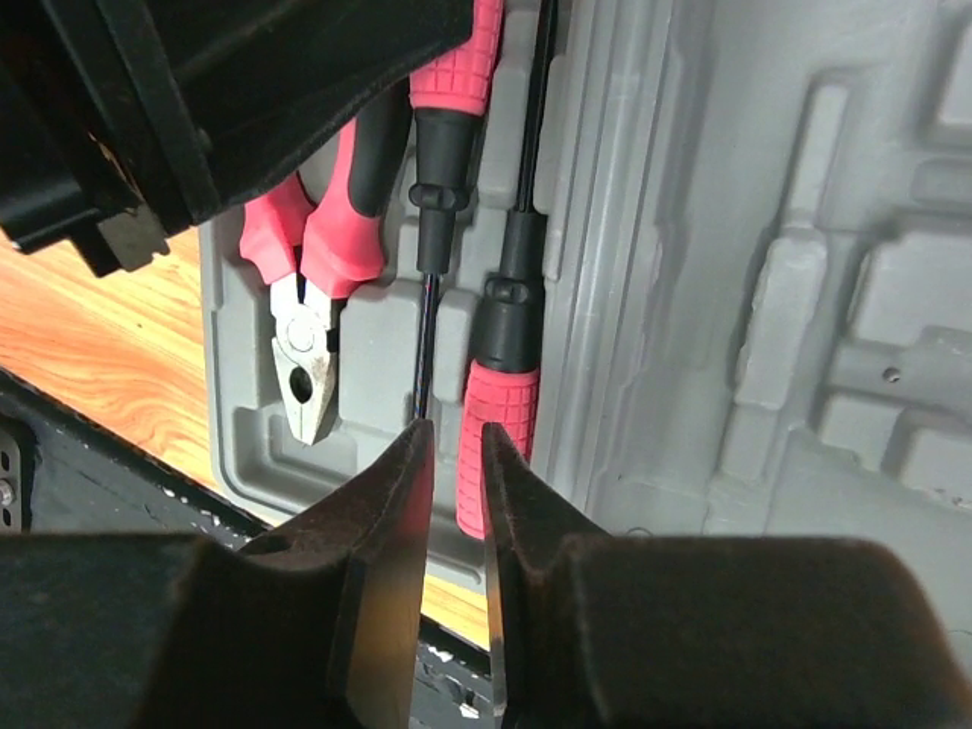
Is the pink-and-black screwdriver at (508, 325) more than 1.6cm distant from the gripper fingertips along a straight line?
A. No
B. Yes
B
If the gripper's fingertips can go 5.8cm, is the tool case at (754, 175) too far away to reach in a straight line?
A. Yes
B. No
A
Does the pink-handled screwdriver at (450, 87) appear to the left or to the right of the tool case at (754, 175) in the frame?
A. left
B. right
A
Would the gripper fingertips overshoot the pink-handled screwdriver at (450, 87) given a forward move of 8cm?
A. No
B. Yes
B
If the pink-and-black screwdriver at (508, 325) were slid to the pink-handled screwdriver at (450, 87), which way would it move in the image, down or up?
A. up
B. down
A
